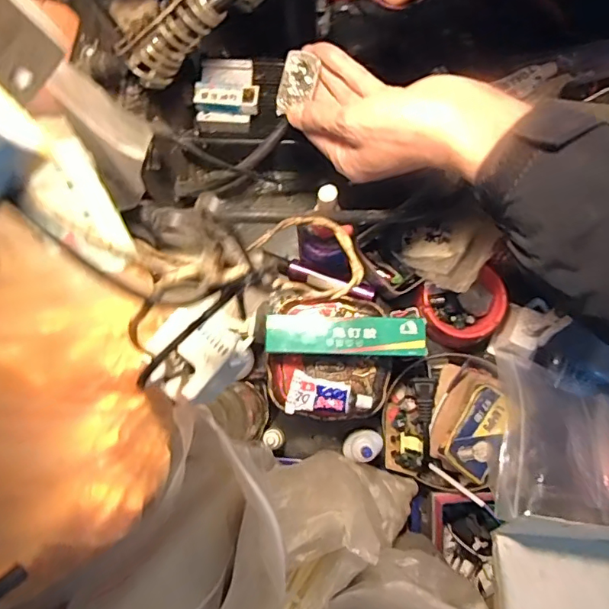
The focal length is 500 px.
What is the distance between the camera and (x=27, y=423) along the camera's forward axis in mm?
201

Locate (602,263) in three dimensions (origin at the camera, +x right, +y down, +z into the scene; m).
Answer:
(0.168, -0.023, 0.284)

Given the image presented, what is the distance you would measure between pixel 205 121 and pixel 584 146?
1.133ft

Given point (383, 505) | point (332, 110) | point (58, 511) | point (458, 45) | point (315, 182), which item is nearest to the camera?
point (58, 511)

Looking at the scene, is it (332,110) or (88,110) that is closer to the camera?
(88,110)

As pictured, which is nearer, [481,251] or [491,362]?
[481,251]

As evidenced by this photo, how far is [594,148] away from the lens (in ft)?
0.939

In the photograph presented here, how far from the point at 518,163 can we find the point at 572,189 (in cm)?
3.4

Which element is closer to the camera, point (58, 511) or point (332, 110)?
point (58, 511)

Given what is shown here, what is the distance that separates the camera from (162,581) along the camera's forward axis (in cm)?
27.6

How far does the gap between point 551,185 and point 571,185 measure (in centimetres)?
1.1

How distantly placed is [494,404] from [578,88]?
37.1 cm

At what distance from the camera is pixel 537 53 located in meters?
0.609

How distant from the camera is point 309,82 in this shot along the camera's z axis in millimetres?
401

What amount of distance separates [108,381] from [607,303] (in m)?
0.269

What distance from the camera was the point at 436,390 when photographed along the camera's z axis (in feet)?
1.597

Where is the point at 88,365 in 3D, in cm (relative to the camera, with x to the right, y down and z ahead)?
(-9.1, 2.6, 21.2)

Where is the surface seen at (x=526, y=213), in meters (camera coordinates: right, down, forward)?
(0.133, -0.055, 0.301)

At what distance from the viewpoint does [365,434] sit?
0.444 metres

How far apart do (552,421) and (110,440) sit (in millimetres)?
430

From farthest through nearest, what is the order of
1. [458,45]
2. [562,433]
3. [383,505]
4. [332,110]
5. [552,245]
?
[458,45] → [562,433] → [383,505] → [332,110] → [552,245]

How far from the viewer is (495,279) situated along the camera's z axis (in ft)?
1.637

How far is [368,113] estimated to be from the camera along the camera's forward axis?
1.102 feet
